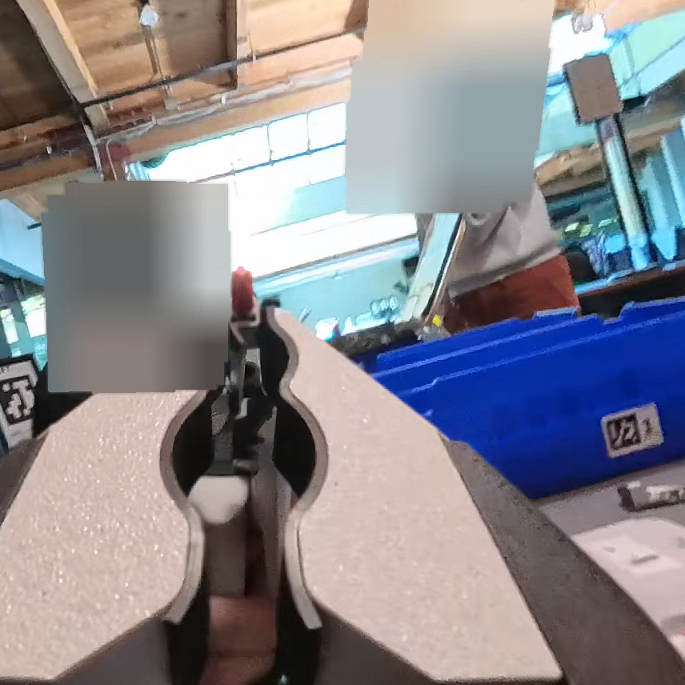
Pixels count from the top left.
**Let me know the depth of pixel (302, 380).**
approx. 10.7 centimeters

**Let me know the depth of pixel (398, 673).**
approx. 6.5 centimeters

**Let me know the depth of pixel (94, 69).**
approx. 465.5 centimeters

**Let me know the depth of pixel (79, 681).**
approx. 5.9 centimeters

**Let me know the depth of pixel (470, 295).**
approx. 188.1 centimeters

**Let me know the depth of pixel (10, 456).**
approx. 8.3 centimeters

